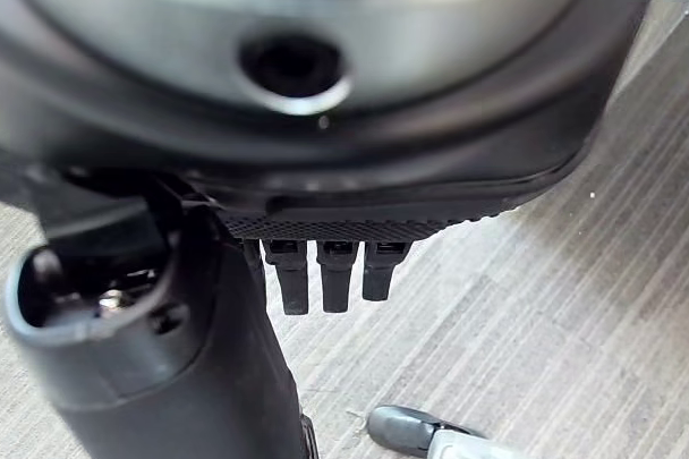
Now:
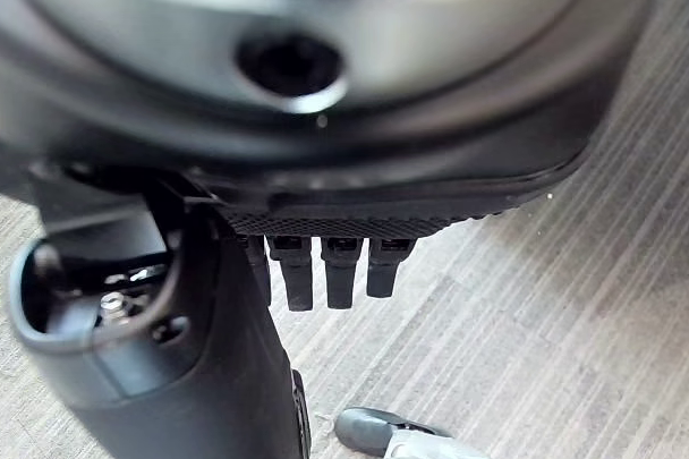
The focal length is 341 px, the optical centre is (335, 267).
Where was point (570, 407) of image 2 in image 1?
[610, 412]
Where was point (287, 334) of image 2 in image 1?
[318, 330]
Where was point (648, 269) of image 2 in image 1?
out of view
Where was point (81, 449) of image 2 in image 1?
hidden
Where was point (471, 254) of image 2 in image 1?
[509, 253]
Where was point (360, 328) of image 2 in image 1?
[393, 325]
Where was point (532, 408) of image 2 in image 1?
[570, 412]
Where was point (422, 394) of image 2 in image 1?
[456, 395]
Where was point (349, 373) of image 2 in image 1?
[381, 370]
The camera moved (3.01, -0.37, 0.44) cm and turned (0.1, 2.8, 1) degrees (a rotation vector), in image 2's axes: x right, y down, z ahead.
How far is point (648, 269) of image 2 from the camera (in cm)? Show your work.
In image 1: out of view, so can't triangulate
Depth by eye ≈ 55.6 cm
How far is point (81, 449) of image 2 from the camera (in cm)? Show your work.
In image 1: hidden, so can't triangulate
Depth by eye ≈ 64.2 cm
